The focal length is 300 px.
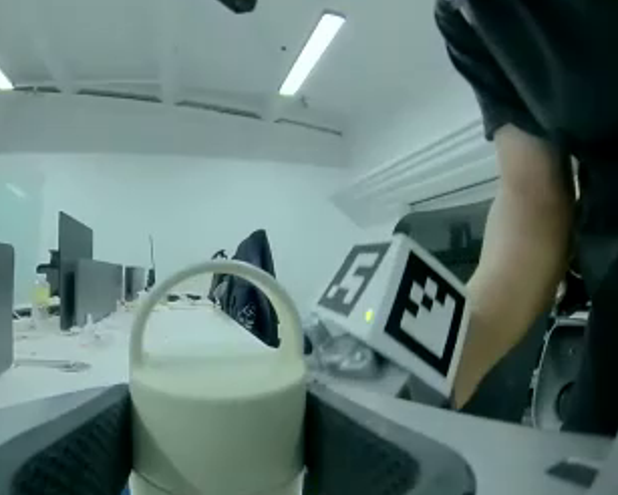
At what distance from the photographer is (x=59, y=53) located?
2.245 meters

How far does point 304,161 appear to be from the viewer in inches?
169.46

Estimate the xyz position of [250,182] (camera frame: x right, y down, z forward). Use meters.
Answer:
(-0.736, -0.862, 3.885)

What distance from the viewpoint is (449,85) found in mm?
3095

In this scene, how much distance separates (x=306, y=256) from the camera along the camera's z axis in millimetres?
4102

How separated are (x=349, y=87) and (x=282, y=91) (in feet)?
3.891

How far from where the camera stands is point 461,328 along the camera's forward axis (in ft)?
0.570

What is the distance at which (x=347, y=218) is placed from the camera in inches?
175.95

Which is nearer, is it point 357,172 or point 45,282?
point 45,282

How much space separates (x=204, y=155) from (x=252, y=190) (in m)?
0.776

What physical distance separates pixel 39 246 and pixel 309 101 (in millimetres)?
3922

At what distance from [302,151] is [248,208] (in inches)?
47.89

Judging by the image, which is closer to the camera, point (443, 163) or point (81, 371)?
point (81, 371)

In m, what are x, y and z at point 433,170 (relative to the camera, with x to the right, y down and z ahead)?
(1.290, -0.770, 3.140)

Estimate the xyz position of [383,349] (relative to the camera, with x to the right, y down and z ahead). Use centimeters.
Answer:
(3.7, 4.8, 14.7)

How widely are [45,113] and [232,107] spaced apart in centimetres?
256.3

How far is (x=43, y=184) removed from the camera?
263.5 centimetres

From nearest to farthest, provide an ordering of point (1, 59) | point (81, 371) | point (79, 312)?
point (81, 371) → point (79, 312) → point (1, 59)

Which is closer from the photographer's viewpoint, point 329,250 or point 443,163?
point 443,163

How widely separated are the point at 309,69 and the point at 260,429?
300.6 centimetres

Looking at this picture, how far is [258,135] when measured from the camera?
13.268 feet

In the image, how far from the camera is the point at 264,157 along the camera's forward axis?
403.3 cm

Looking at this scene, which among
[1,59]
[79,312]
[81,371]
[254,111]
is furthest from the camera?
[254,111]
